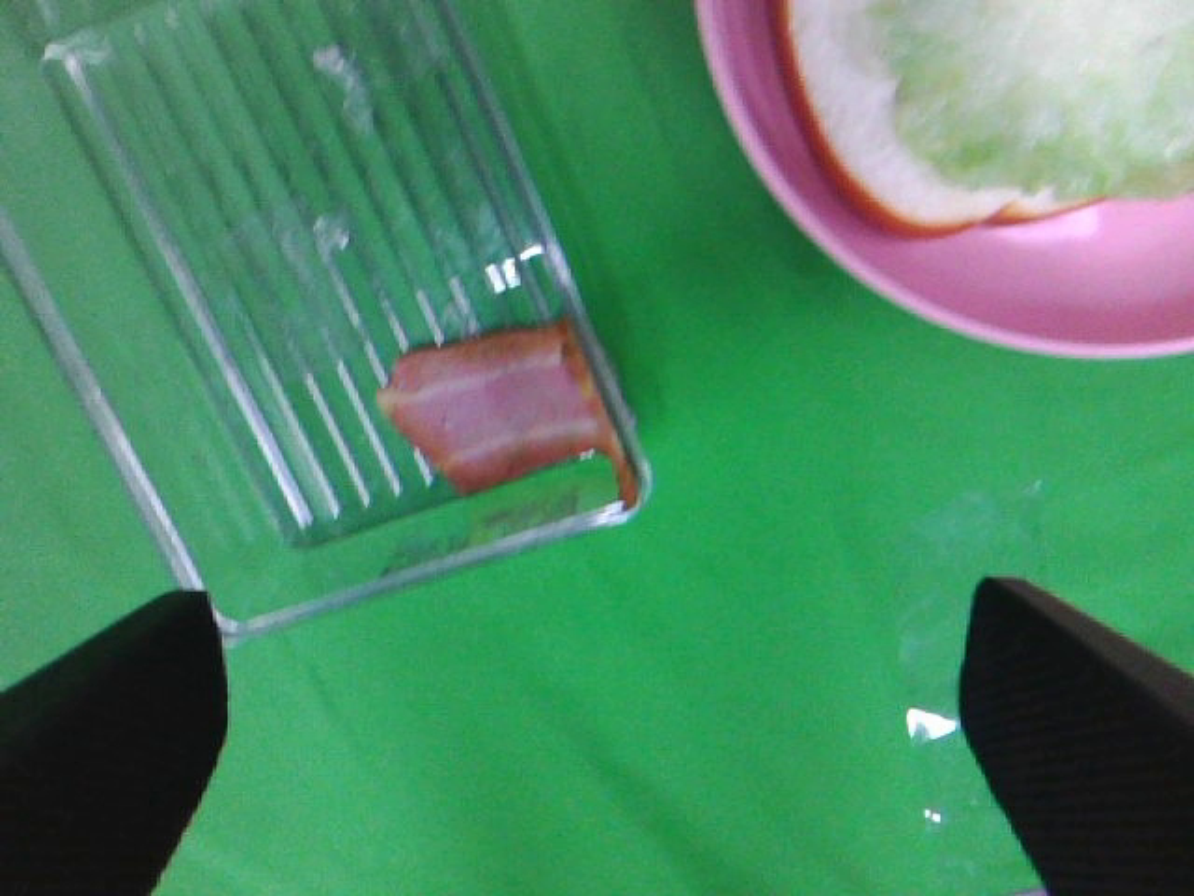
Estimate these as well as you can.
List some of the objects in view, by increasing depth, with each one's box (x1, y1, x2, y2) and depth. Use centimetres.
bread slice: [776, 0, 1194, 235]; 23.3 cm
pink plate: [696, 0, 1194, 358]; 25.2 cm
clear plastic tray: [0, 0, 647, 638]; 27.4 cm
bacon piece: [377, 319, 638, 508]; 28.1 cm

